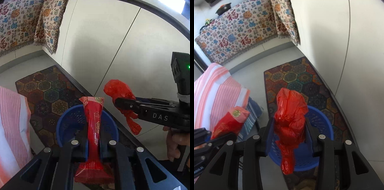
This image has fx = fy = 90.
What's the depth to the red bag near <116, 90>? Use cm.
17.9cm
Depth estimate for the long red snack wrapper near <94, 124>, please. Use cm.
9.6cm
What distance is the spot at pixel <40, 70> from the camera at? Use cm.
76.7cm
